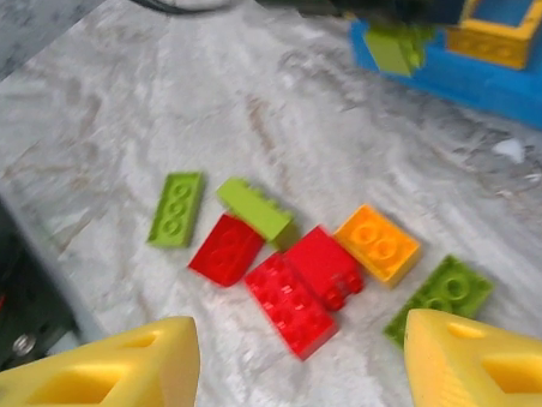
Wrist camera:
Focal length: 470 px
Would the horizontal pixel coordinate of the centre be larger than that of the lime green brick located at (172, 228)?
yes
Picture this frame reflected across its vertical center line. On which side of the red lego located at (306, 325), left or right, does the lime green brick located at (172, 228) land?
right
